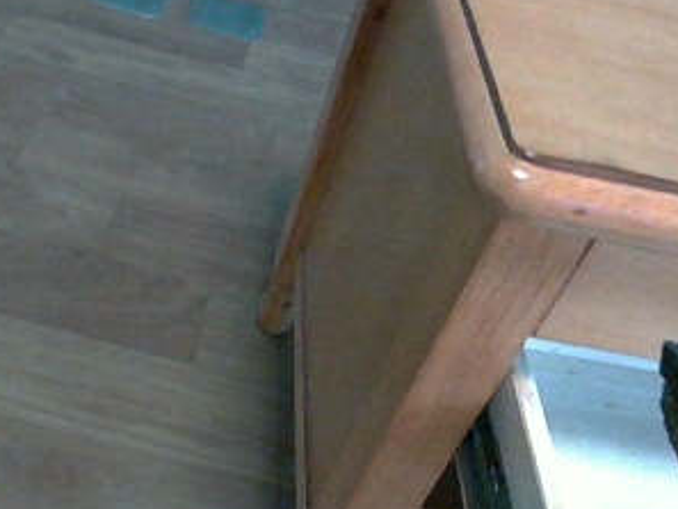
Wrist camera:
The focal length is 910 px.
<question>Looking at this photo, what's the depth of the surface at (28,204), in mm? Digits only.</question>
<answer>1029</answer>
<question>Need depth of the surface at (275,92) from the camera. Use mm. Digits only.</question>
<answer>1376</answer>
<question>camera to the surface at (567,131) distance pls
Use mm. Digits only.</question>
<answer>367</answer>
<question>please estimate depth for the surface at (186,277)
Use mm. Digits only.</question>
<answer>1013</answer>
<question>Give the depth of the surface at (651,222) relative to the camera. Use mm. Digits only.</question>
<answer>357</answer>
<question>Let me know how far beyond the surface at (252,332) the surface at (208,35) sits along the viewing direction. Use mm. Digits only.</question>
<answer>479</answer>
